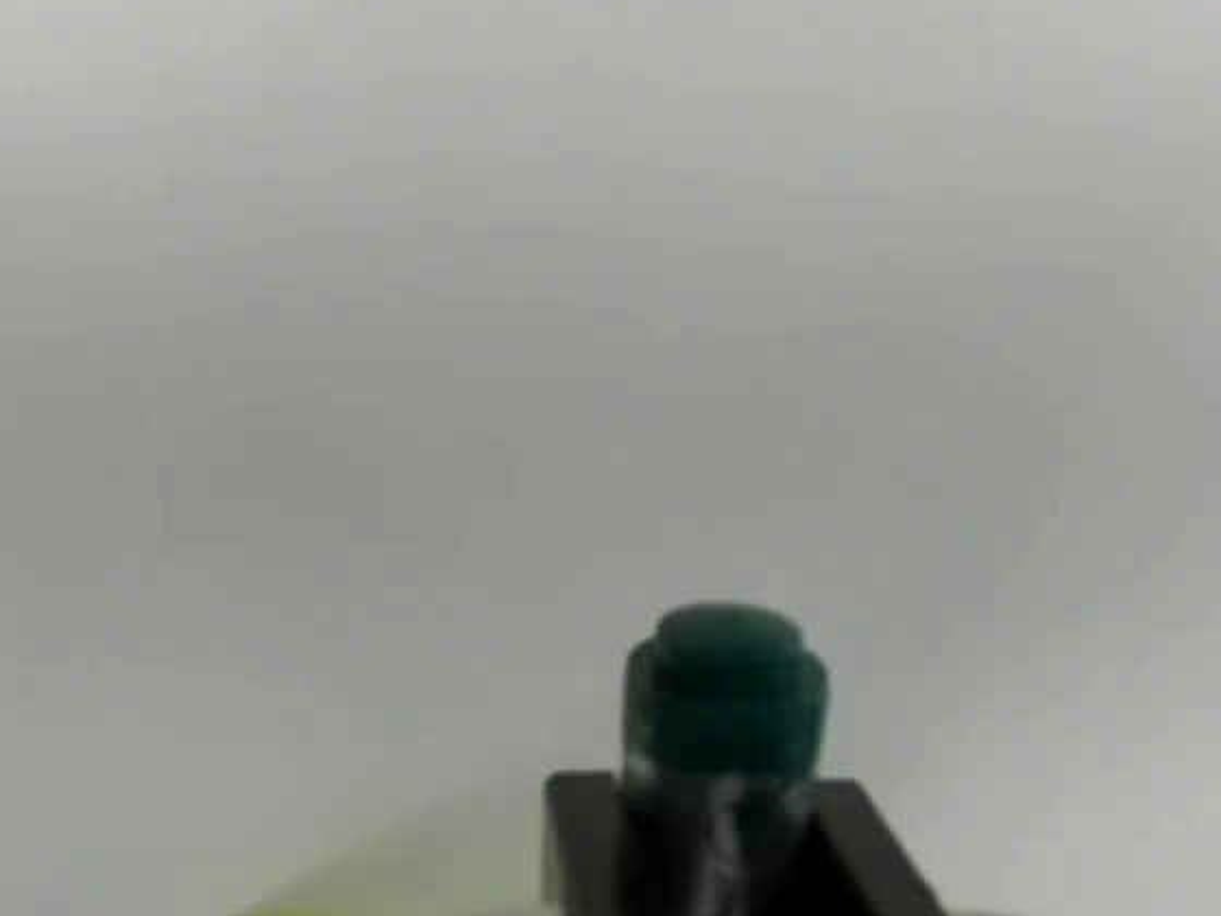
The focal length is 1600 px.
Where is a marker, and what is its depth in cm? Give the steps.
Position in the image: (724, 677)
Edge pixels: (624, 837), (790, 863)
Span in the image = √((790 − 624)² + (863 − 837)²) = 168 px
Physical span ≈ 1.6 cm
Distance from the camera = focal length × physical span ÷ span in the image = 1600 × 1.6 ÷ 168 = 15.2 cm
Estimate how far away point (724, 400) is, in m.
0.34
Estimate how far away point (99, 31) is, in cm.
28.9
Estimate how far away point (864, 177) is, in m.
0.34
